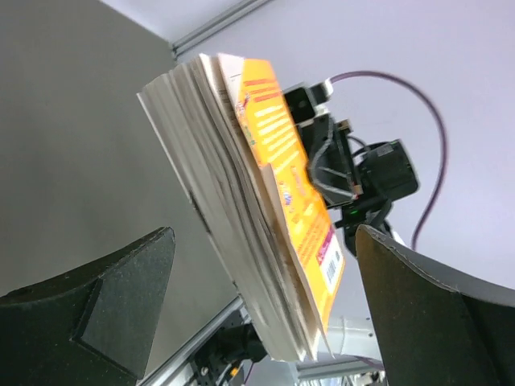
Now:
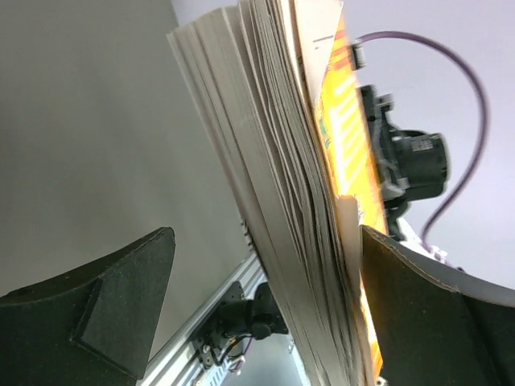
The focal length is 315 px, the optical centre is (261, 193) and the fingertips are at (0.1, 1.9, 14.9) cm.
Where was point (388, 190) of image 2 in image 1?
[328, 191]
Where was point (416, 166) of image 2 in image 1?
[383, 168]
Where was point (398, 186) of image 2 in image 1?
[349, 190]
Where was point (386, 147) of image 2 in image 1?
[340, 161]
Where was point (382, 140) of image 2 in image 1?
[336, 155]
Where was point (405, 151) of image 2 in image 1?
[370, 159]
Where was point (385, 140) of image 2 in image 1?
[341, 155]
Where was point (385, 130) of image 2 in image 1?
[342, 148]
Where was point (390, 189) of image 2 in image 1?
[331, 190]
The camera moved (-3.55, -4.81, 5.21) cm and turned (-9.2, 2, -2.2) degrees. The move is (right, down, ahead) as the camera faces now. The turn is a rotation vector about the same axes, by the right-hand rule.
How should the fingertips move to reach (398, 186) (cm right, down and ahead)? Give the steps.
In image 1: (349, 190)
Lens distortion: small
With the camera's turn undone = (349, 190) rotated by (9.2, -2, 2.2) degrees = (339, 142)
Parallax in x = 339 - 398 = -59 px
Pixels from centre = 339 - 261 = 78 px
Depth = (focal length * move right - pixels from centre * move ahead) / parallax = (315 * (-3.55) - 78 * 5.21) / (-59) = (-1118.25 - 406.38) / (-59) = -1524.63 / (-59) = 25.8 cm
Right of the camera = (x - centre x) * depth / focal length = (398 - 261) * 25.8 / 315 = 11.2 cm
Down from the camera = (y - centre y) * depth / focal length = (186 - 193) * 25.8 / 315 = -0.6 cm
From the fingertips = (right, down, depth) - fingertips = (11.2, -0.6, 25.8) - (0.1, 1.9, 14.9) = (11.1, -2.5, 10.9) cm
Between the fingers? no
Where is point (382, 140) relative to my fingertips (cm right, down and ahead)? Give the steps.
In image 1: (336, 155)
Lens distortion: small
With the camera's turn undone = (336, 155) rotated by (9.2, -2, 2.2) degrees = (329, 106)
Parallax in x = 329 - 382 = -53 px
Pixels from centre = 329 - 261 = 68 px
Depth = (focal length * move right - pixels from centre * move ahead) / parallax = (315 * (-3.55) - 68 * 5.21) / (-53) = (-1118.25 - 354.28) / (-53) = -1472.53 / (-53) = 27.8 cm
Right of the camera = (x - centre x) * depth / focal length = (382 - 261) * 27.8 / 315 = 10.7 cm
Down from the camera = (y - centre y) * depth / focal length = (140 - 193) * 27.8 / 315 = -4.7 cm
From the fingertips = (right, down, depth) - fingertips = (10.7, -4.7, 27.8) - (0.1, 1.9, 14.9) = (10.6, -6.6, 12.9) cm
Between the fingers? no
